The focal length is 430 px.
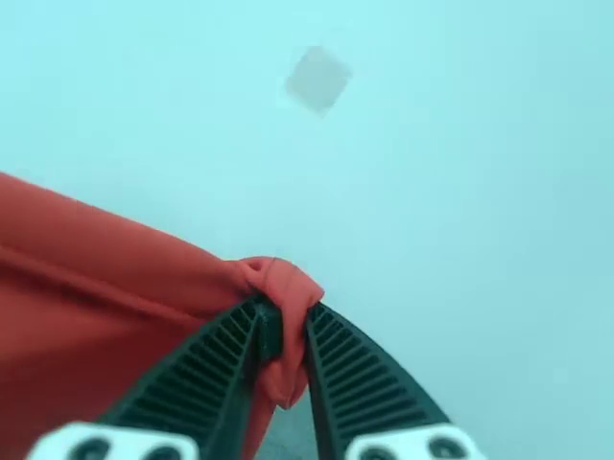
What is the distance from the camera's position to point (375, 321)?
0.518 metres

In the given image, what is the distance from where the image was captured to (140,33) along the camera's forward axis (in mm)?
466

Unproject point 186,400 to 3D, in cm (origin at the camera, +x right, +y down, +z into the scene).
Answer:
(-2.6, 3.4, 8.6)

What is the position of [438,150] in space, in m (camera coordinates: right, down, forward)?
(0.139, -0.091, 0.491)

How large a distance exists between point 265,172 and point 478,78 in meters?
0.258

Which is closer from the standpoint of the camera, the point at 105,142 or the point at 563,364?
the point at 105,142

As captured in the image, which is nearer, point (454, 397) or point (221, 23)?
point (221, 23)

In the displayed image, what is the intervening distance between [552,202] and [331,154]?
0.856 ft

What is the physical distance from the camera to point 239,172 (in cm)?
48.7

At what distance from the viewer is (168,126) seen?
1.570 ft

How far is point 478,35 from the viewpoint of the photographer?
475 mm

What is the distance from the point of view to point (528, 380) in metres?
0.533

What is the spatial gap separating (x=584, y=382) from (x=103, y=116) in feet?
2.131

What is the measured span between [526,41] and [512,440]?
0.477m

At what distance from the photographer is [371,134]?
48.8 centimetres

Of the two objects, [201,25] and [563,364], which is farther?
[563,364]

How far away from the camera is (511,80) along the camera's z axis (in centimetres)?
48.2
